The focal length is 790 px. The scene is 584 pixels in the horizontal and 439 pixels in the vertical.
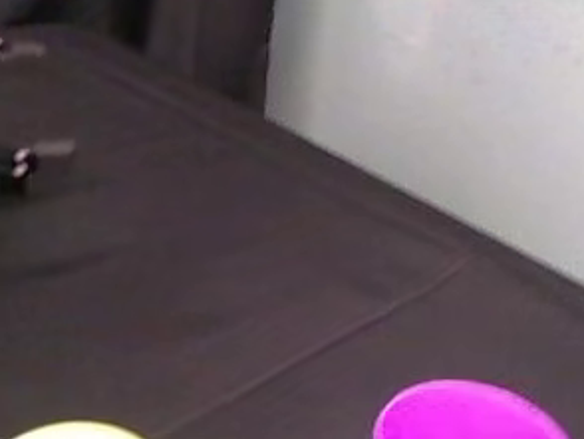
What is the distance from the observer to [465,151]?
884 mm

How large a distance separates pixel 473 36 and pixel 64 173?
46.6cm

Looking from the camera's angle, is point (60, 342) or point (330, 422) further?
point (60, 342)

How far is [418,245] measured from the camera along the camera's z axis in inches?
21.16

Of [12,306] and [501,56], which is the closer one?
[12,306]

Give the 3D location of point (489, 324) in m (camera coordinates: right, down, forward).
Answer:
(0.116, 0.063, 0.466)

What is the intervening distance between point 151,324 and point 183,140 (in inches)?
9.70

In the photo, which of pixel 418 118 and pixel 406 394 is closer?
pixel 406 394

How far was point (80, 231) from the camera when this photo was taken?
1.690ft

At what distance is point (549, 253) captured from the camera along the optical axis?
2.745 ft

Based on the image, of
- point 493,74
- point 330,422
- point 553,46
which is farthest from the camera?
point 493,74

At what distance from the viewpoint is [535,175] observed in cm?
82.6

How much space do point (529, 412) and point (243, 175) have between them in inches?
14.50

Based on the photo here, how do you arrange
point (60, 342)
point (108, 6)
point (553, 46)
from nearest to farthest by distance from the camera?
point (60, 342), point (553, 46), point (108, 6)

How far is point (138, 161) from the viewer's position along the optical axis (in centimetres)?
60.9

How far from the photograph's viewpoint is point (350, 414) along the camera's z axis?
390 mm

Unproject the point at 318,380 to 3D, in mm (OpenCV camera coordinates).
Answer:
(14, 85, 409)

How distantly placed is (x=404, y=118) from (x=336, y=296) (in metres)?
0.50

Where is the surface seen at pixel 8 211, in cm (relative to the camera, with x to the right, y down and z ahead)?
(-19.4, -0.6, 52.7)

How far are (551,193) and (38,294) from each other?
1.821ft

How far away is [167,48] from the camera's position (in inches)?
38.56

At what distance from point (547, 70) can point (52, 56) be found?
485 millimetres

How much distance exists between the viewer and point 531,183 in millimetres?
833
